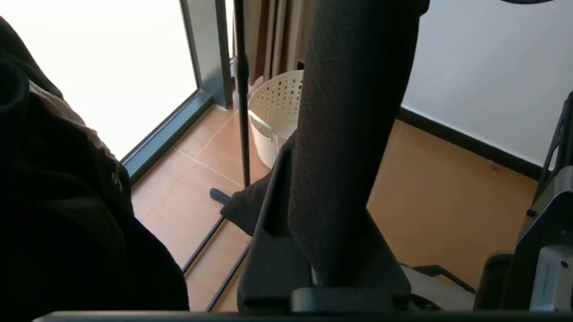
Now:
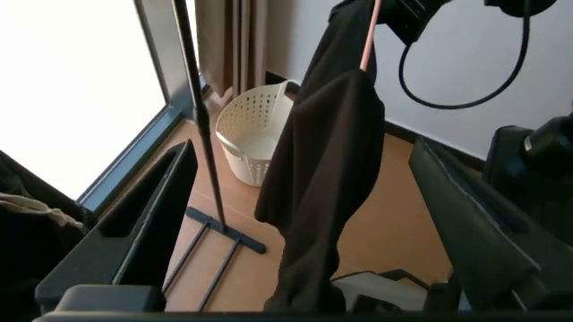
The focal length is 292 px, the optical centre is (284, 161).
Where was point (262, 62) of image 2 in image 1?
[295, 51]
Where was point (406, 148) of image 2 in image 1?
[438, 144]
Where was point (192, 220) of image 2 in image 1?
[217, 202]
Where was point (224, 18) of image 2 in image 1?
out of view
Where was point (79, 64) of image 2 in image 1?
[119, 38]
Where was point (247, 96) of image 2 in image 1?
[279, 80]
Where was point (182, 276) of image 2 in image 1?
[202, 258]
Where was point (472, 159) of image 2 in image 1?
[515, 159]
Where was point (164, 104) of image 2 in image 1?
[195, 88]
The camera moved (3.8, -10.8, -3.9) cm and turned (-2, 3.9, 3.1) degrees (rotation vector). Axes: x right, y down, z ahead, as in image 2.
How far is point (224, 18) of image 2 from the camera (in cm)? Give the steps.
Same point in image 1: out of view, so can't triangulate
Depth ≈ 118.6 cm
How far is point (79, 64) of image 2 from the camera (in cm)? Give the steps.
Same point in image 1: (119, 38)
Lens distortion: small
Without the rotation = (119, 38) rotated by (2, -3.9, -3.1) degrees = (82, 30)
Shift in y = 30 - 64 = -34 px
Pixels from centre = 30 - 161 = -131 px
Depth = (focal length · move down - pixels from centre · move ahead) / shift = (292 · (-10.8) - (-131) · (-3.9)) / (-34) = (-3153.6 - 510.9) / (-34) = -3664.5 / (-34) = 107.8 cm
